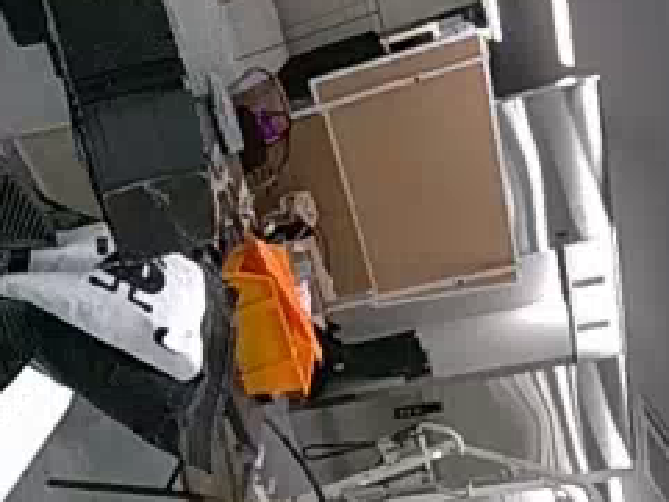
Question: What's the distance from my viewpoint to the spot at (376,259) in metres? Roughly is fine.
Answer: 3.9 m.

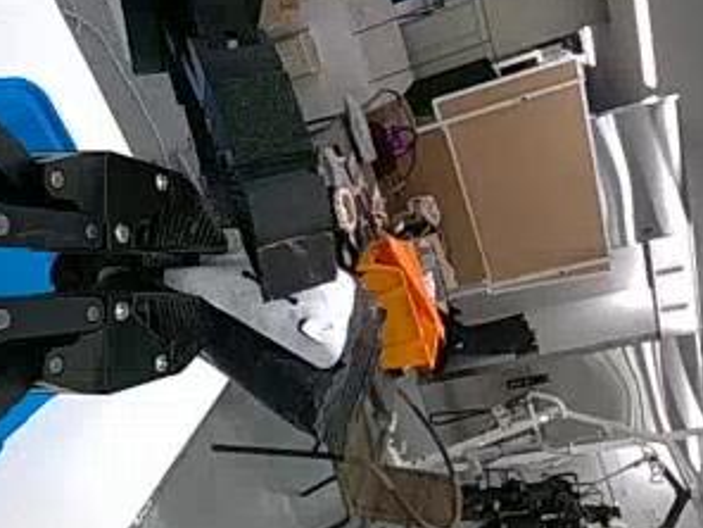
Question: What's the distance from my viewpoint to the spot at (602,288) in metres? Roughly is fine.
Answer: 5.2 m.

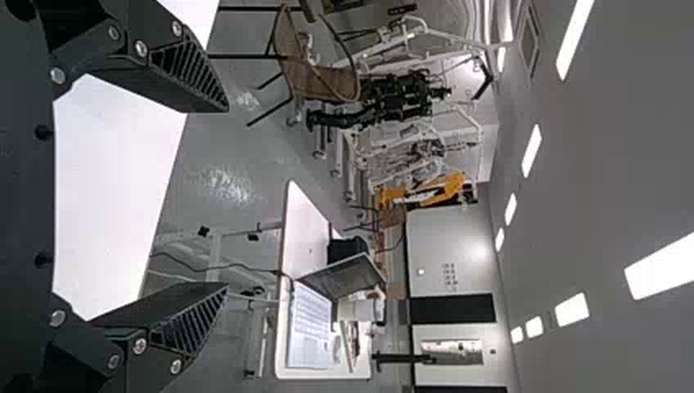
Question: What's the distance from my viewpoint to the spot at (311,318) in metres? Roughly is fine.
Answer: 1.2 m.

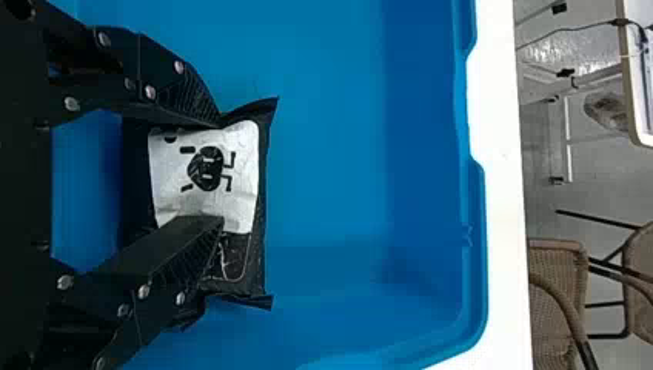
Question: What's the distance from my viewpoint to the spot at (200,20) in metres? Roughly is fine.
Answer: 0.2 m.

